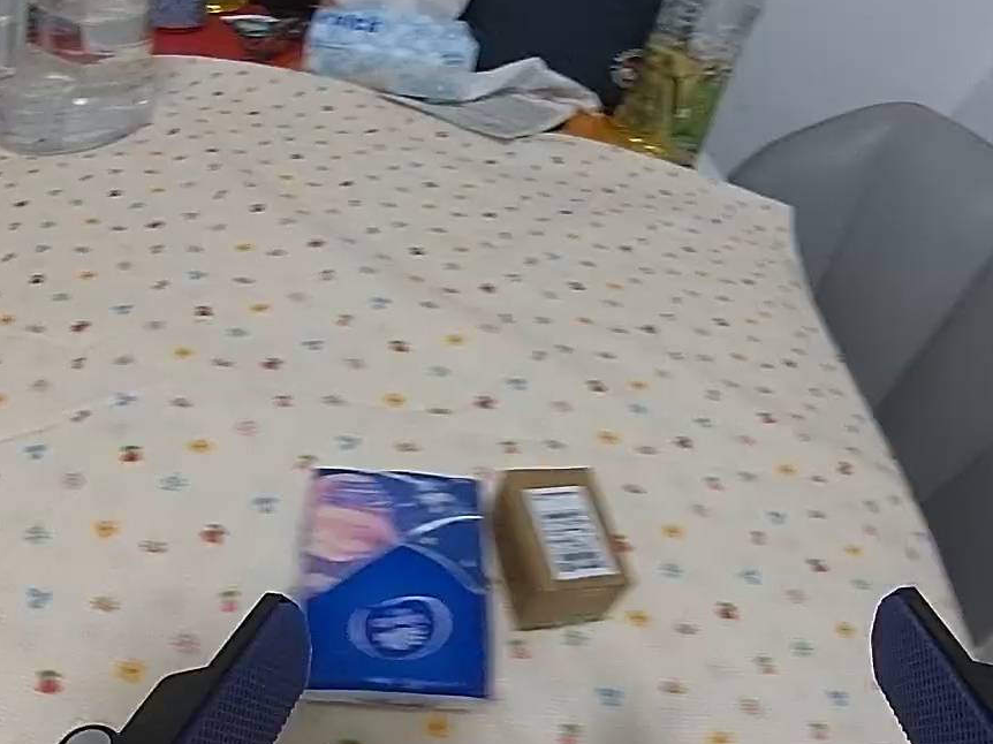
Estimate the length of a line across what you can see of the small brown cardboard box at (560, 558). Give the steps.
Physical span ≈ 5.0 cm
Edge pixels: (538, 469), (577, 622)
Span in the image = √((577 - 538)² + (622 - 469)²) = 158 px
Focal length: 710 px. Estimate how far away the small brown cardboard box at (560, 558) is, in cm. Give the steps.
Depth = focal length · physical span / span in the image = 710 · 5.0 / 158 = 22.5 cm
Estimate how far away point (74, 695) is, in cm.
14.1
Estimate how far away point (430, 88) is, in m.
0.523
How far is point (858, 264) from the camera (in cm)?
64.4
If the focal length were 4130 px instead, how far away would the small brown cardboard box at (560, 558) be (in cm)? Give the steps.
Depth = focal length · physical span / span in the image = 4130 · 5.0 / 158 = 130.7 cm
